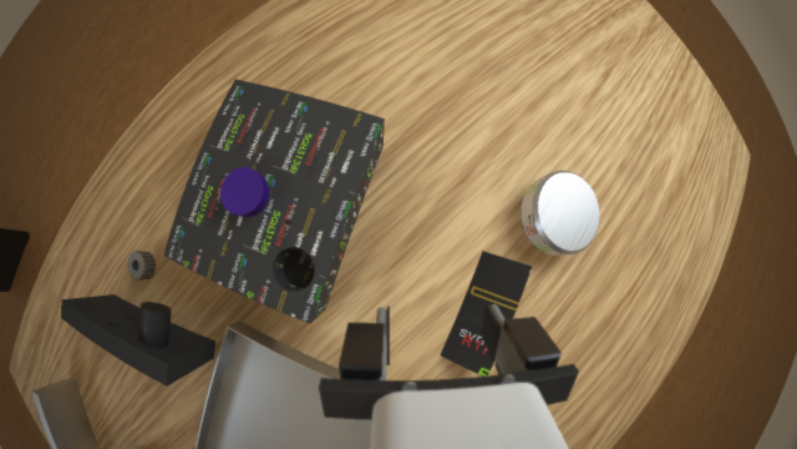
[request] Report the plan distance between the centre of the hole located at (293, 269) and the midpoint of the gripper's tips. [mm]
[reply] 95
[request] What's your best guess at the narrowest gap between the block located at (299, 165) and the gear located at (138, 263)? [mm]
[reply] 68
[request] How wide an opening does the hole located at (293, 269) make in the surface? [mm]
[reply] 33
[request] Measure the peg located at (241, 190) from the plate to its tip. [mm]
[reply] 14
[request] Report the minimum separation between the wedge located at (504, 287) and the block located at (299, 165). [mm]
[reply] 119
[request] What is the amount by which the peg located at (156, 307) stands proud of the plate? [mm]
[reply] 34
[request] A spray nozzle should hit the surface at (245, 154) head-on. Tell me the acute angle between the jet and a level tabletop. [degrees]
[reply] 90
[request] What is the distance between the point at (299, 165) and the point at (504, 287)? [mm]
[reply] 209
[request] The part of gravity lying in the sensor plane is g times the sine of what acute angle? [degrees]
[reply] 7
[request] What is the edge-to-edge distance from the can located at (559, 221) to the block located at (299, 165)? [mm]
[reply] 151
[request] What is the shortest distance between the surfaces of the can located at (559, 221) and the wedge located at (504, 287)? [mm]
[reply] 26
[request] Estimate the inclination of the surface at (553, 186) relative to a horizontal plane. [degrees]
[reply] 1
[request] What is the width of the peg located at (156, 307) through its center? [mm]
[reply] 31
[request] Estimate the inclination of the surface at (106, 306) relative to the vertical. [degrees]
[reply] 0
